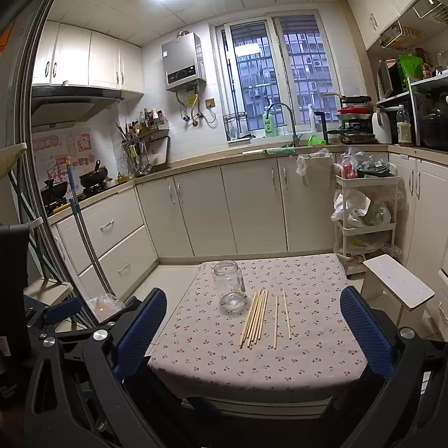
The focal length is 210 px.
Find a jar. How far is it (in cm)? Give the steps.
Pixel: (227, 274)
Edge pixels: (224, 260), (230, 292)
Apparent size = sqrt((230 - 224)^2 + (292 - 260)^2) = 33 px
True size ≈ 9.2 cm
Depth = focal length * true size / apparent size = 210 * 9.2 / 33 = 58.5 cm
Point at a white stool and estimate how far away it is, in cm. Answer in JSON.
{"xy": [390, 288], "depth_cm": 73.1}
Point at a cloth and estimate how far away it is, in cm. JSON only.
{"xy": [199, 358], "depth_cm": 42.1}
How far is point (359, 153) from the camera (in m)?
1.026
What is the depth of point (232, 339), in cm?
47.3
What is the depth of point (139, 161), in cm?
178.4
